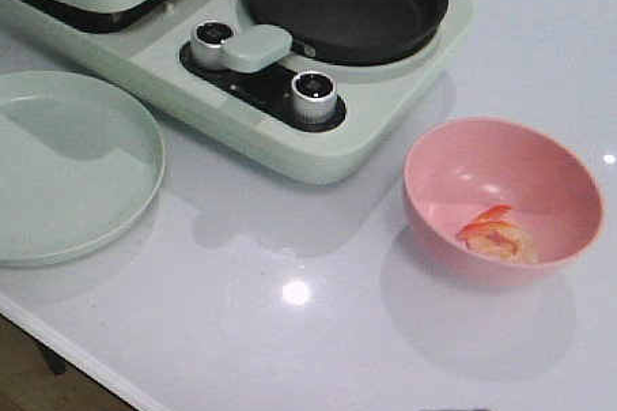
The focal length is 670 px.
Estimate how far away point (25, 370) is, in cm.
122.5
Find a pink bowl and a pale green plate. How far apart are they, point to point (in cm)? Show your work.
Pink bowl: pixel (468, 166), depth: about 49.3 cm
Pale green plate: pixel (27, 168), depth: about 48.8 cm
Gap across the image: about 32.1 cm
Depth gap = 49.3 - 48.8 = 0.5 cm
Straight-line distance = sqrt(gap across the image^2 + depth gap^2) = sqrt(32.1^2 + 0.5^2) = 32.1 cm
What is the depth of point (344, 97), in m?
0.482
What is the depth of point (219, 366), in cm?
41.8
